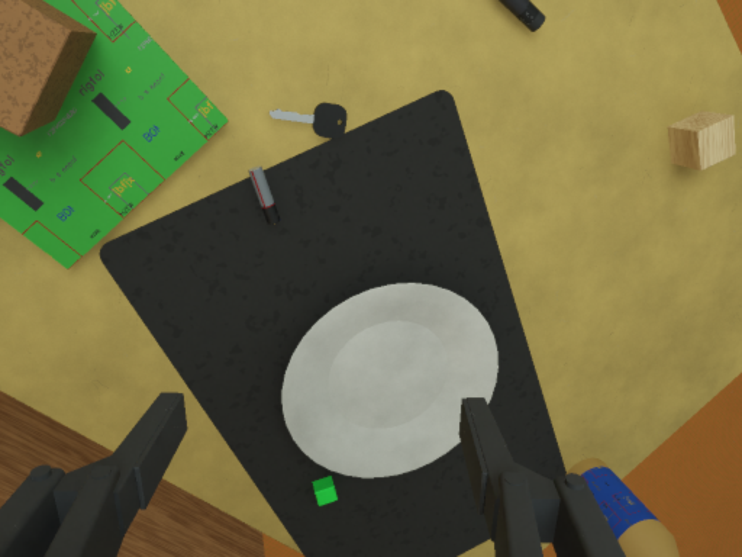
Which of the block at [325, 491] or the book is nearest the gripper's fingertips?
The book

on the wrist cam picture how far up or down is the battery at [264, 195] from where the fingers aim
Up: 2 centimeters

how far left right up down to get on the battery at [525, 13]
Right: 13 centimeters and up: 15 centimeters

